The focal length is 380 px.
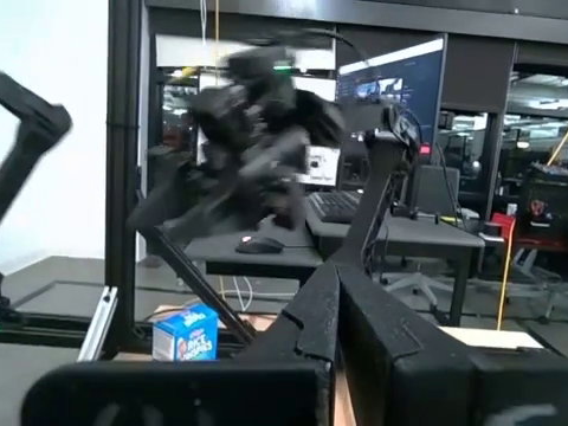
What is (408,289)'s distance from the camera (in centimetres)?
340.6

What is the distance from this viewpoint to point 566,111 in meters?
3.537

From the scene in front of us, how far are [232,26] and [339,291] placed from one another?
3.679 metres

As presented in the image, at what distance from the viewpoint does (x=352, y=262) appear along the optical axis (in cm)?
60.0

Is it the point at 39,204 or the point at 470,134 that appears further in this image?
the point at 470,134

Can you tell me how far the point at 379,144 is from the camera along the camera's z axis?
646mm

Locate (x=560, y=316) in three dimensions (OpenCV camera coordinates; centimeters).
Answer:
(237.8, 89.2, 313.9)

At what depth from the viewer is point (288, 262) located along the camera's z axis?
3.160 feet

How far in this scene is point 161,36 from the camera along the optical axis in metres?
3.366

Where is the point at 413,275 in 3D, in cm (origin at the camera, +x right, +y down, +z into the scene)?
(120.0, 57.3, 347.0)

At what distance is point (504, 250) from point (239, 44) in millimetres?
2672

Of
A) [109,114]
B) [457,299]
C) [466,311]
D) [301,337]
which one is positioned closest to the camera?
[301,337]

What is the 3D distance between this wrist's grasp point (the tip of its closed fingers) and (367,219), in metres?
0.526

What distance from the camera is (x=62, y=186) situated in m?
3.274

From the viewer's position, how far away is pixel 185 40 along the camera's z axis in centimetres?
337.0

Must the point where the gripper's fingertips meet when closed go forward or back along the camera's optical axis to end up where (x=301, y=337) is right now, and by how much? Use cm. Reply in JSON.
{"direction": "back", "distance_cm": 4.5}

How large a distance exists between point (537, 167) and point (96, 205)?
3289 millimetres

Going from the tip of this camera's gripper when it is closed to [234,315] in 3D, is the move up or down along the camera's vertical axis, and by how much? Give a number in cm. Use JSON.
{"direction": "down", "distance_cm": 15.0}

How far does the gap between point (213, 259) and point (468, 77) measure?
3338 mm

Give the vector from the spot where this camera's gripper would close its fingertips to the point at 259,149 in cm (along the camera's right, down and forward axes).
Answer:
(-4.0, -8.1, 27.0)

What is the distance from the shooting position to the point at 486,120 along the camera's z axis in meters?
3.583

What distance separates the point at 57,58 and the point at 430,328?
11.745ft

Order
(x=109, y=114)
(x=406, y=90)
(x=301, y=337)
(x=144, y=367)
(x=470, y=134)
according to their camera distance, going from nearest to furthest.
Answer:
(x=144, y=367) < (x=301, y=337) < (x=109, y=114) < (x=406, y=90) < (x=470, y=134)

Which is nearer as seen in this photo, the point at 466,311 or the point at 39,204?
the point at 466,311

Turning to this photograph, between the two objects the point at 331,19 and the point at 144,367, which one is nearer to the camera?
the point at 144,367

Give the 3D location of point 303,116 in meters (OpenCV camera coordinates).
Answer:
(0.023, -0.110, 0.435)

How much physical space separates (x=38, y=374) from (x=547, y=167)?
8.054 ft
